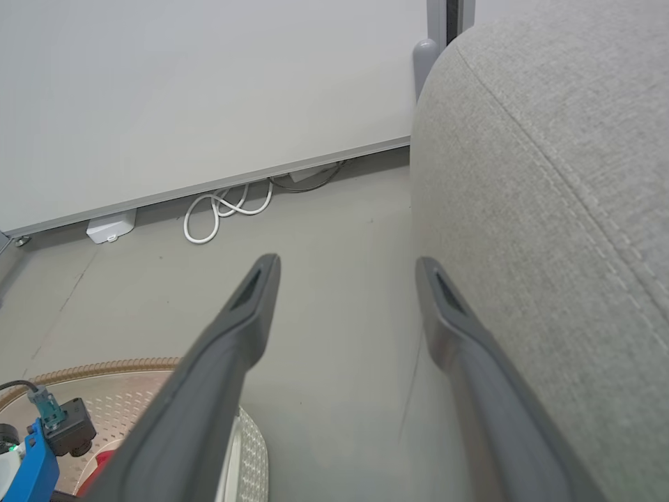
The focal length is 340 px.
Figure out whether pixel (336, 453) or pixel (463, 314) is nearer the camera.
Pixel (463, 314).
camera to pixel (73, 266) distance pls
Maybe 74 centimeters.
What's the camera's distance to pixel (486, 363)?
Depth: 7 centimeters.
What's the camera depth reading for pixel (290, 461)?
Close to 39 centimeters.
So how far away from us is pixel (402, 386) in this picture?
About 42 centimeters.
Pixel (12, 344): more than 120 centimeters from the lens or not? Return a boolean.
false
Any idea how far pixel (463, 314) is from pixel (402, 386)?
My estimate is 38 centimeters.
